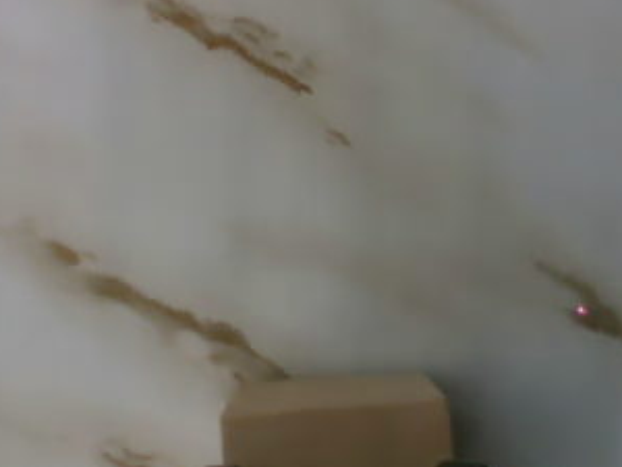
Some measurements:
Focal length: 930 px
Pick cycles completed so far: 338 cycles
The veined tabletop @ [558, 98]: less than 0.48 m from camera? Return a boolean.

true

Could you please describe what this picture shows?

The picture shows a pale marbled surface with brown veins, a tan block at the bottom edge, and a small bright pink spot on the right.

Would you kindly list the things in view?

A tan block, a marbled surface, a small pink light spot

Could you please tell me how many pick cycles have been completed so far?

So far, 338 pick cycles have been completed.

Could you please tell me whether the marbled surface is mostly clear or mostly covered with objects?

The marbled surface is mostly clear.

